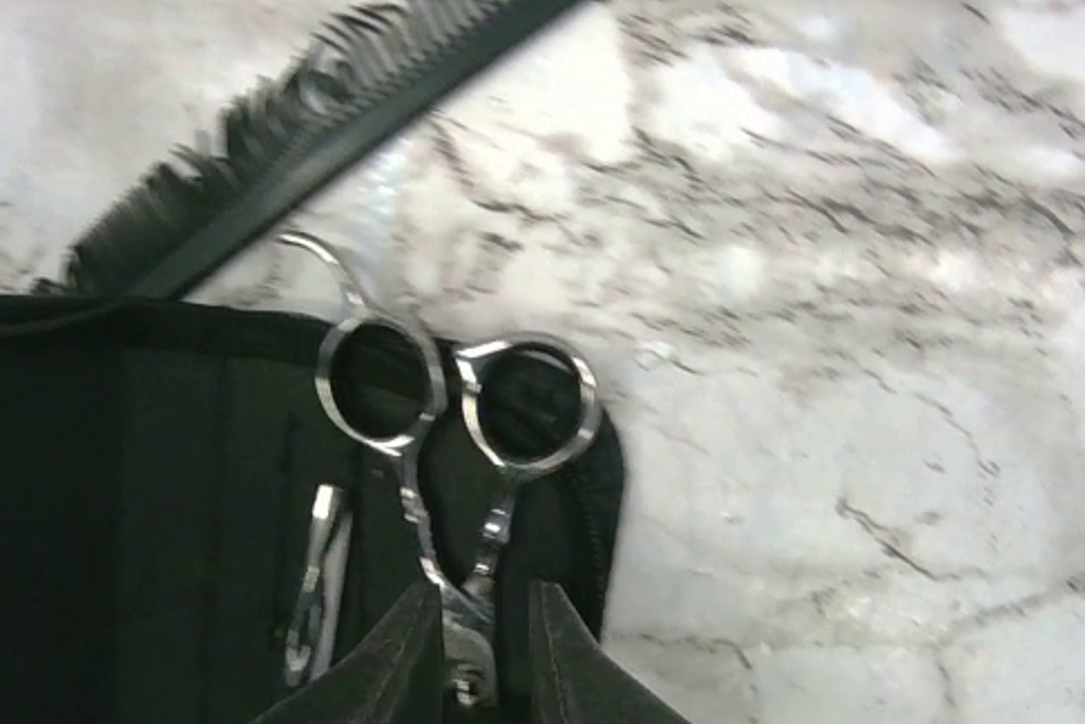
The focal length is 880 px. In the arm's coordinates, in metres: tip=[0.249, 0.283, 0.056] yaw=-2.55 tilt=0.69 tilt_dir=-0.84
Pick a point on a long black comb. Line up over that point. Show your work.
Long black comb: pixel (387, 59)
Spot straight below the gripper: (508, 551)
Gap right in the picture ~ -0.023 m
Gap up in the picture ~ 0.097 m
Picture right, in the arm's axes = (cos(yaw), sin(yaw)) = (cos(-2.55), sin(-2.55)) = (-0.830, -0.558)
Picture up, in the arm's axes = (-sin(yaw), cos(yaw)) = (0.558, -0.830)
Move = gap right * picture right + gap up * picture up = -0.023 * (-0.830, -0.558) + 0.097 * (0.558, -0.830) = (0.073, -0.068) m
Target = tip + move = (0.249, 0.283) + (0.073, -0.068) = (0.322, 0.215) m
Distance to move = sqrt(0.073**2 + (-0.068)**2) = 0.100 m
Already lined up (within 0.02 m)? 0.100 >= 0.02, so no
